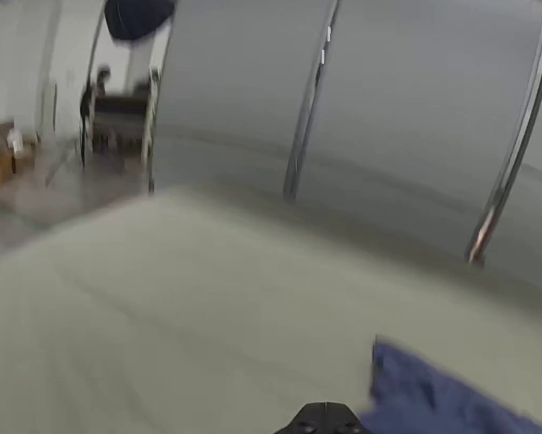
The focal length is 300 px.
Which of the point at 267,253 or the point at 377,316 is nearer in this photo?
the point at 377,316

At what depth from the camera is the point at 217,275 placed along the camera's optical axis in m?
0.595

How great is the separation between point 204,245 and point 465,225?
1.223 metres

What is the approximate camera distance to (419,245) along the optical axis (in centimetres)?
97.7

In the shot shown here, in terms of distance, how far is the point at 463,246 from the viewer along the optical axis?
50.40 inches

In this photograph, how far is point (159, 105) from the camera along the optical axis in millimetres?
1780

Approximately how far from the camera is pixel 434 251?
3.147 feet

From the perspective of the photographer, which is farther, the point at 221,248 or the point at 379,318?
the point at 221,248

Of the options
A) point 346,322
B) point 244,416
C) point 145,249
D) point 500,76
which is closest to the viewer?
point 244,416

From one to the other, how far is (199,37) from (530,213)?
1.991m

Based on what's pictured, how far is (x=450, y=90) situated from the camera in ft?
3.790

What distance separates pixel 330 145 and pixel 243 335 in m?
1.184

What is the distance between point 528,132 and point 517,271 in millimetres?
711

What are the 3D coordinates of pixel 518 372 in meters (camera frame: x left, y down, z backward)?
(-0.493, 0.295, -0.402)

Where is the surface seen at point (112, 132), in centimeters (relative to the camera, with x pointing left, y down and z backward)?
(205.2, -115.0, -355.1)

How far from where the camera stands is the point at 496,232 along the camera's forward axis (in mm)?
1189

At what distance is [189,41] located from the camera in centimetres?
160.3

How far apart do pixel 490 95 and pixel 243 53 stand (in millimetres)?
1229

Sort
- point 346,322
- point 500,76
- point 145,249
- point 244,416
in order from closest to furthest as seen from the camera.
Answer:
point 244,416, point 346,322, point 145,249, point 500,76

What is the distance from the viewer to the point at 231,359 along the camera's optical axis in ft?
1.304

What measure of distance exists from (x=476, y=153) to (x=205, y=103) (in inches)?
56.23

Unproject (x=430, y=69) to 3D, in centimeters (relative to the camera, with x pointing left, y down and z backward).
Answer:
(-68.4, -72.1, -117.4)

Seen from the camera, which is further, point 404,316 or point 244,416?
point 404,316
